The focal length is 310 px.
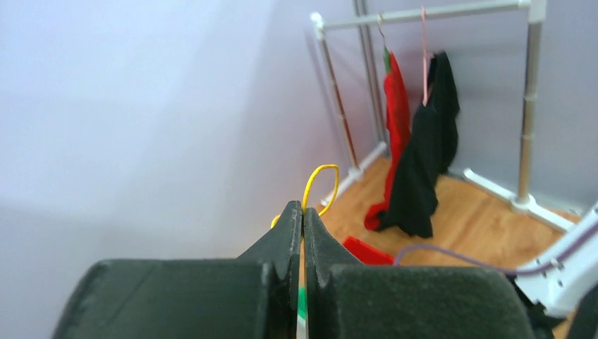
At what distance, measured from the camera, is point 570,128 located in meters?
0.722

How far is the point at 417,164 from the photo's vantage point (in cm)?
64.1

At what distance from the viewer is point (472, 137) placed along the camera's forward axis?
2.994 feet

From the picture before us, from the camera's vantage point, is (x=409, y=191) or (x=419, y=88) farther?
(x=419, y=88)

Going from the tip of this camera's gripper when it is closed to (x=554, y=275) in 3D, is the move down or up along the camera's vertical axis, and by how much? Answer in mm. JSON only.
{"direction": "down", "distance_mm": 110}

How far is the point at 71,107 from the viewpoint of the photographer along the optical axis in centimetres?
54.5

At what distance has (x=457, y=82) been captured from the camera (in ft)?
2.764

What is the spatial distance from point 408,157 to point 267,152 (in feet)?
1.321

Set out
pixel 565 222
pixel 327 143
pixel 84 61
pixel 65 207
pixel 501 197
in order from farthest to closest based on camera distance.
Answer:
pixel 327 143 > pixel 501 197 > pixel 565 222 > pixel 65 207 > pixel 84 61

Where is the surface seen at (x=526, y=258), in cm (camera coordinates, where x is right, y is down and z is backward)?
(52.6, 20.4, -71.2)

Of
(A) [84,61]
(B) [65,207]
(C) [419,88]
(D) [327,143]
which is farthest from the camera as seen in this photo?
(D) [327,143]

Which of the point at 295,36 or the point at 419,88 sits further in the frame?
the point at 419,88

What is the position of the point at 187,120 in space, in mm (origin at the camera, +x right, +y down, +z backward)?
(-267, -119, -691)

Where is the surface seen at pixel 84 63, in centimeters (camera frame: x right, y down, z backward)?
(-39.4, -19.6, -54.0)

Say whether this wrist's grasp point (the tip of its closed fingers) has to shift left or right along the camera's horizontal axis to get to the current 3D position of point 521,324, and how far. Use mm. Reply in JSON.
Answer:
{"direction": "right", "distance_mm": 23}

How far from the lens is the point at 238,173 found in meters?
0.819

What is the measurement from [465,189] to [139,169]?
2.927 ft

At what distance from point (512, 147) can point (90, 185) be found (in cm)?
104.5

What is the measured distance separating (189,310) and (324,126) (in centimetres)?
97.4

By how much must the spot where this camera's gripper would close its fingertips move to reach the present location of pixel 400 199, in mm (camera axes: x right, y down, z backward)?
(213, 40, -519)

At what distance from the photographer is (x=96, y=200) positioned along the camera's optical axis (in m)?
0.613

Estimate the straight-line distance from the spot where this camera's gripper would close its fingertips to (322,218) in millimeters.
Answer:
872

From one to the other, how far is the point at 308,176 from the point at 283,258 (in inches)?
36.22

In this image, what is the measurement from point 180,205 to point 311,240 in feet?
2.335

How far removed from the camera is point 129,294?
0.032 meters

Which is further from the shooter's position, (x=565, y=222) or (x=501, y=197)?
(x=501, y=197)

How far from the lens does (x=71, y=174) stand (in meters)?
0.572
